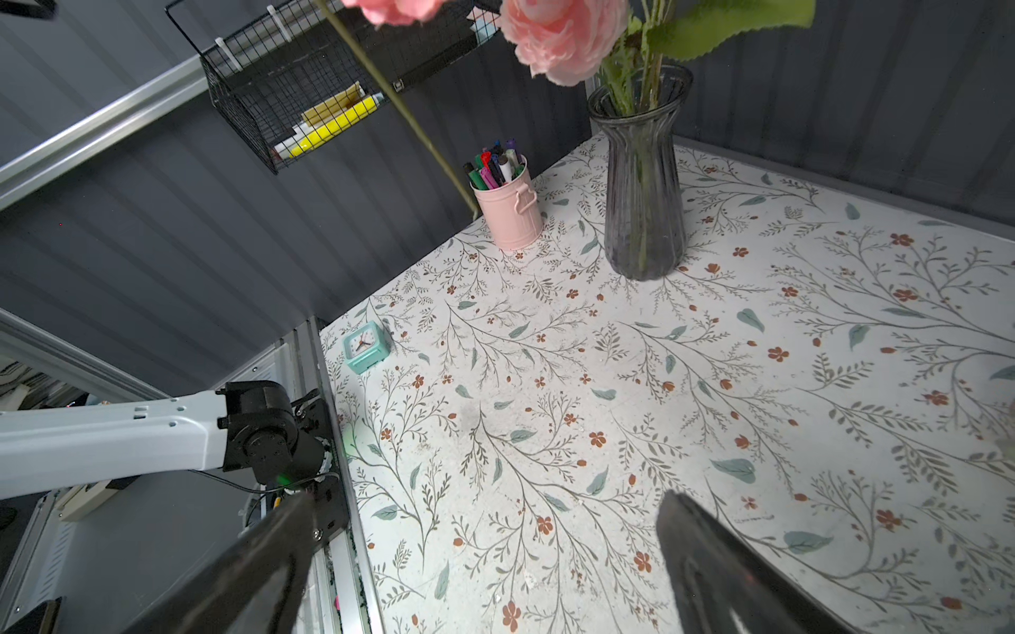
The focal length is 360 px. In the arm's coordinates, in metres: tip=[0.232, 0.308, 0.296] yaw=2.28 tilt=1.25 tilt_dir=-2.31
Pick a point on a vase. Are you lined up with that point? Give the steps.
Vase: at (643, 234)
Spot straight below the gripper: (605, 622)
Error right in the image ≈ 0.120 m
Error up in the image ≈ 0.329 m
Image right, in the arm's axes = (cos(yaw), sin(yaw)) = (cos(2.28), sin(2.28)) = (-0.651, 0.759)
Image up, in the arm's axes = (-sin(yaw), cos(yaw)) = (-0.759, -0.651)
Move = error right · image right + error up · image up = 0.120 · (-0.651, 0.759) + 0.329 · (-0.759, -0.651) = (-0.328, -0.123) m
Target = tip + move = (0.232, 0.308) + (-0.328, -0.123) = (-0.096, 0.185) m
Distance to move = √((-0.328)² + (-0.123)²) = 0.350 m
Lined up (within 0.02 m)? 0.350 ≥ 0.02, so no
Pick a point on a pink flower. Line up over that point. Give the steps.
Pink flower: at (565, 34)
Spot straight below the gripper: (605, 622)
Error right in the image ≈ 0.055 m, after correcting for the viewing angle (in raw pixels, the point is left of the landing spot)
Error up in the image ≈ 0.208 m
Image right, in the arm's axes = (cos(yaw), sin(yaw)) = (cos(2.28), sin(2.28)) = (-0.651, 0.759)
Image up, in the arm's axes = (-sin(yaw), cos(yaw)) = (-0.759, -0.651)
Move = error right · image right + error up · image up = 0.055 · (-0.651, 0.759) + 0.208 · (-0.759, -0.651) = (-0.194, -0.094) m
Target = tip + move = (0.232, 0.308) + (-0.194, -0.094) = (0.038, 0.214) m
Distance to move = √((-0.194)² + (-0.094)²) = 0.216 m
Lined up before moving (within 0.02 m)? 0.216 ≥ 0.02, so no
